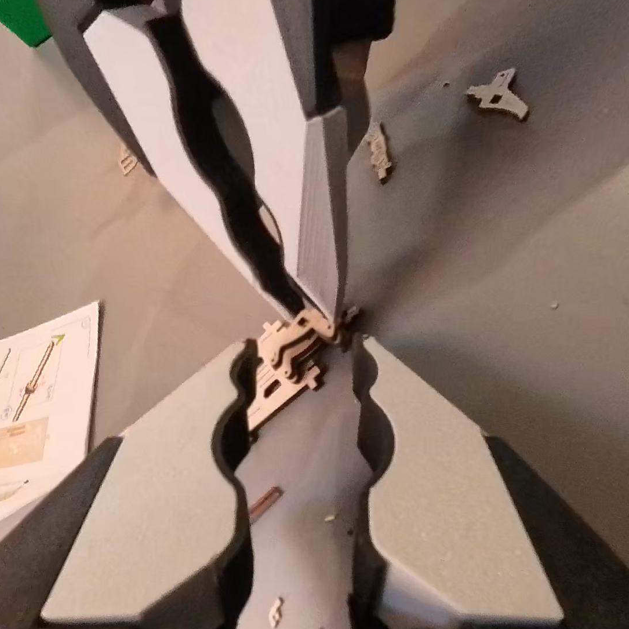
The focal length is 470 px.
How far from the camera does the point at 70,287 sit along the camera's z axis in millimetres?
262

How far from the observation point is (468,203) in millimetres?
180

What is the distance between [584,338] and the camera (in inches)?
5.63

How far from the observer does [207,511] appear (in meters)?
0.072

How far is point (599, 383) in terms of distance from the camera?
136 millimetres

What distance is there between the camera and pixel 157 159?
15.3 cm

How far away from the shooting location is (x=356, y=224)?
0.646ft

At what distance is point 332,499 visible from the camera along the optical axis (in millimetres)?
152

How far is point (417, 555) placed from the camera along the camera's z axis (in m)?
0.065
